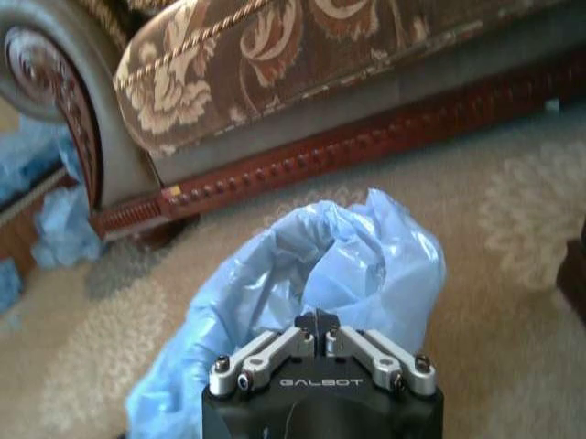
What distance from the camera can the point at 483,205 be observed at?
0.661 m

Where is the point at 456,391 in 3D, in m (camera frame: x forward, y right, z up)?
(0.452, 0.245, -0.190)

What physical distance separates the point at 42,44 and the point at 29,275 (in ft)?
2.585

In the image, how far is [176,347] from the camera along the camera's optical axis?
31.3cm

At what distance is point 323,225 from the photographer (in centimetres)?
36.0

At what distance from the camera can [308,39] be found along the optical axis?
1.938 feet

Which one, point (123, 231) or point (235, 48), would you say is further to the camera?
point (123, 231)

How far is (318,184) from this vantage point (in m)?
0.933

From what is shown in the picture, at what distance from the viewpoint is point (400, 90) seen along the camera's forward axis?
705 millimetres

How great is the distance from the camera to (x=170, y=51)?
2.071ft

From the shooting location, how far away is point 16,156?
1.152m

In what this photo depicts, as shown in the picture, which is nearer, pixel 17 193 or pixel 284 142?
pixel 284 142

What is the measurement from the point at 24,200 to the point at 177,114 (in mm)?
945

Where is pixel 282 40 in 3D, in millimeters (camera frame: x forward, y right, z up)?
(597, -27, 278)

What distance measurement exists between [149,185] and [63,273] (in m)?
0.541

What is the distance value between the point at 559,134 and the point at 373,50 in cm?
51.2

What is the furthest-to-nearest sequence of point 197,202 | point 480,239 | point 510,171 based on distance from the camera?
point 197,202
point 510,171
point 480,239

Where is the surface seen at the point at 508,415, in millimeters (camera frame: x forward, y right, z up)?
(413, 296, -199)

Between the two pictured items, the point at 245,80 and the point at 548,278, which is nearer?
the point at 548,278

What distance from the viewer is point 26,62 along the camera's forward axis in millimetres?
708

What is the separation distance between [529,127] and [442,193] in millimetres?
279

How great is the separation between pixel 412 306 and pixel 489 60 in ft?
2.051

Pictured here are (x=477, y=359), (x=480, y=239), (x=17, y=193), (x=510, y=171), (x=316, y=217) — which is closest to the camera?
(x=316, y=217)
